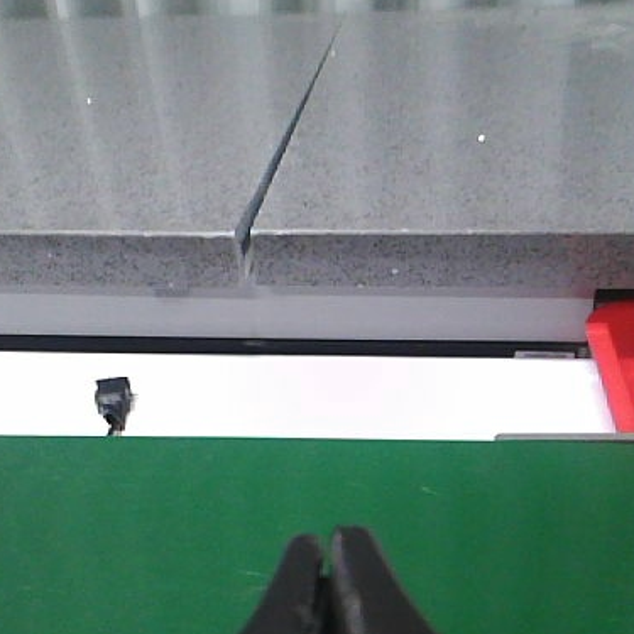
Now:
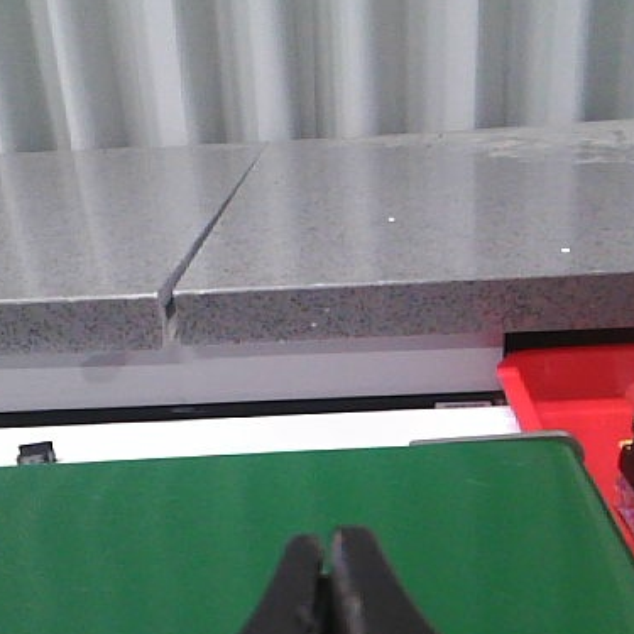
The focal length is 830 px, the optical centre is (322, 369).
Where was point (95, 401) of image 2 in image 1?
[169, 330]
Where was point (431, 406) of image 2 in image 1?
[511, 355]
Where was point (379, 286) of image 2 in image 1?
[468, 235]
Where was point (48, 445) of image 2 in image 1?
[124, 381]
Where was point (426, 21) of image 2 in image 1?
out of view
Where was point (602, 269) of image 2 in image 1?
out of view
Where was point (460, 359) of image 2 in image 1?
[546, 309]
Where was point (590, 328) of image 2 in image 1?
out of view
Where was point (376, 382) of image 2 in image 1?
[455, 327]
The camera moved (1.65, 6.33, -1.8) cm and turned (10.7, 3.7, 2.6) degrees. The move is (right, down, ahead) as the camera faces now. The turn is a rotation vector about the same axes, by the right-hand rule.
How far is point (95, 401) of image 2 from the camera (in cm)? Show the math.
Match in image 1: (169, 330)
Lens distortion: small
Without the rotation = (169, 330) rotated by (-10.7, -3.7, -2.6) degrees = (113, 495)
Parallax in y = 495 − 401 = 94 px
Pixels from centre = 495 − 369 = 126 px
Depth = (focal length × move down − pixels from centre × move ahead) / parallax = (830 × 6.33 − 126 × (-1.8)) / 94 = (5253.9 − (-226.8)) / 94 = 5480.7 / 94 = 58.3 cm
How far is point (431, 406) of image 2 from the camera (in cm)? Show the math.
Match in image 1: (511, 355)
Lens distortion: small
Without the rotation = (511, 355) rotated by (-10.7, -3.7, -2.6) degrees = (460, 503)
Parallax in y = 503 − 406 = 97 px
Pixels from centre = 503 − 369 = 134 px
Depth = (focal length × move down − pixels from centre × move ahead) / parallax = (830 × 6.33 − 134 × (-1.8)) / 97 = (5253.9 − (-241.2)) / 97 = 5495.1 / 97 = 56.7 cm
